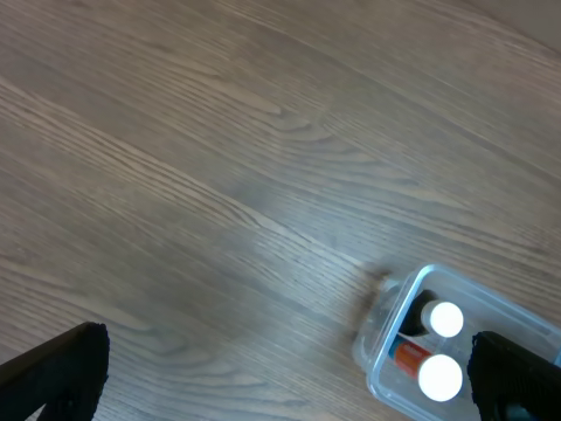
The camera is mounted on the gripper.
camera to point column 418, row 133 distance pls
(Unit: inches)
Approximately 18.3 in.
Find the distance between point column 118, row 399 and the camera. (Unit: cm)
Approximately 39.1 cm.
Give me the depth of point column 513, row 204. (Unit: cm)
Close to 46.5 cm.
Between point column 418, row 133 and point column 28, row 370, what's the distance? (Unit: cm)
Straight line: 46.7 cm.
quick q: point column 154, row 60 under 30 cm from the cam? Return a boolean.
False
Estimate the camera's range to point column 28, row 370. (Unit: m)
The depth is 0.069 m.
